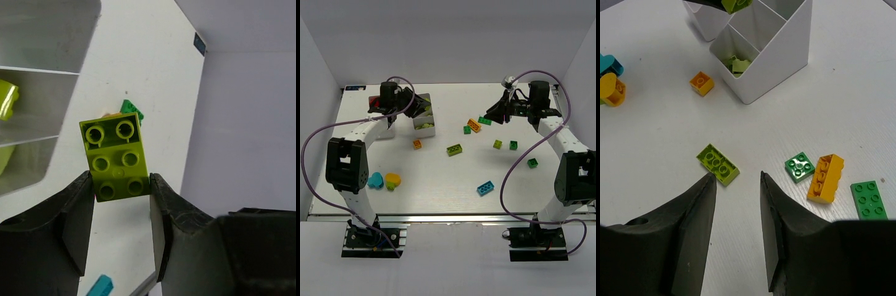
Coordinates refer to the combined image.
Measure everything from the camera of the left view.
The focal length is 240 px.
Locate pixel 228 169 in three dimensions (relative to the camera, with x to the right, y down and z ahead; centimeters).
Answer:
(25.6, 6.8, 78.6)

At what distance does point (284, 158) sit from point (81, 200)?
746mm

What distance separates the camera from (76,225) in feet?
0.313

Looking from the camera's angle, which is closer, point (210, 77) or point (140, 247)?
point (140, 247)

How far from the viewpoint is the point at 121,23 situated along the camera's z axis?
14.87 inches

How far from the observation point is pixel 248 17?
54.8 cm

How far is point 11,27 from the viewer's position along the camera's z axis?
0.196 meters

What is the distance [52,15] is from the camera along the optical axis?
0.171m

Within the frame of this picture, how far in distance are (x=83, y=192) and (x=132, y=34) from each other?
36.7cm

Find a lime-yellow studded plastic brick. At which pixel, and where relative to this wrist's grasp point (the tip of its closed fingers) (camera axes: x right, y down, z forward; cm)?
[114,157], offset (-0.3, -1.3, -1.3)

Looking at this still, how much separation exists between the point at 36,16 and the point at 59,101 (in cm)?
6.6

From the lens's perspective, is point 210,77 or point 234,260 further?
point 210,77

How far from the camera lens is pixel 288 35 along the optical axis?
60.8 cm

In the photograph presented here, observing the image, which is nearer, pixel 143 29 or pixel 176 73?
pixel 143 29

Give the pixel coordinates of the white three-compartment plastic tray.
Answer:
(12, 66)

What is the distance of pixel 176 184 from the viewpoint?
751 mm

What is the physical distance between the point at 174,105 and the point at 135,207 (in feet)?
0.883

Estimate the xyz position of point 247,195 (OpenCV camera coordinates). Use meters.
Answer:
(0.306, 0.145, 0.763)

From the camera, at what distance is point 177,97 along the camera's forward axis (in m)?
0.626
